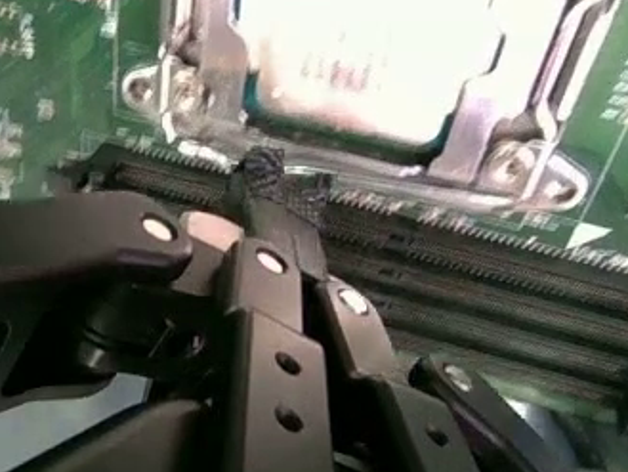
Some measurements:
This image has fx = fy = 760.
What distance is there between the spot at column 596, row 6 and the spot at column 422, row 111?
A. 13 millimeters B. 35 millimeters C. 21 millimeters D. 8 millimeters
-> B
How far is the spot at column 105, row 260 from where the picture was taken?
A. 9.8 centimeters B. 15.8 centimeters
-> A
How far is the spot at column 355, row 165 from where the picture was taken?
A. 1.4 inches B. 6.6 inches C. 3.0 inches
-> B
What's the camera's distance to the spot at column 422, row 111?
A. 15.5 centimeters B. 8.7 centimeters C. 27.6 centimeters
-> A
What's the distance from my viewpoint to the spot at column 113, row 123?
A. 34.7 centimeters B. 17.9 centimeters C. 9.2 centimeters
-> B
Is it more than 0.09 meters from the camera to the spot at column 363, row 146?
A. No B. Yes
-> B
